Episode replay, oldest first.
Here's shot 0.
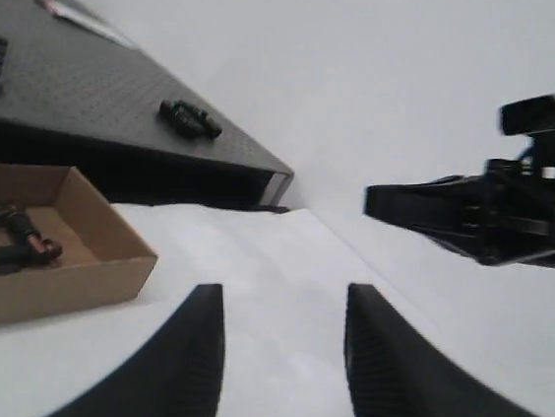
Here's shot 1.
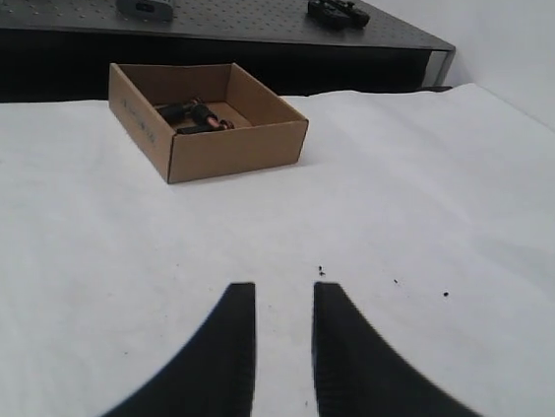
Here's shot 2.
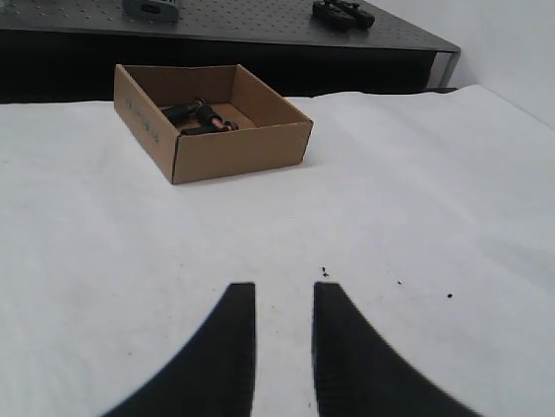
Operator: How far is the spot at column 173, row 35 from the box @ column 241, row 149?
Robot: 22.9 cm
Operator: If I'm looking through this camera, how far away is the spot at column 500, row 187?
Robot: 56.2 cm
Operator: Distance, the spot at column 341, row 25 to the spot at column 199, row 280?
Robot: 57.4 cm
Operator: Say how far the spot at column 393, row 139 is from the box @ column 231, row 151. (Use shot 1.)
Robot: 25.9 cm
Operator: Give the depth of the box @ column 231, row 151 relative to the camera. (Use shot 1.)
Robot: 43.3 cm
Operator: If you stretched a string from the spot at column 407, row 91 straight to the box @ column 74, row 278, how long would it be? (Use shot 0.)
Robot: 62.1 cm
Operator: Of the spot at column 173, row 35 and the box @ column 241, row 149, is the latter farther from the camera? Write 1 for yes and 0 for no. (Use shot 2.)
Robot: 0
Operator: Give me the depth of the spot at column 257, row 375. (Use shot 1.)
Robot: 28.8 cm
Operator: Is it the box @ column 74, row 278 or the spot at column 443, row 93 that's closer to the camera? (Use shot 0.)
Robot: the box @ column 74, row 278
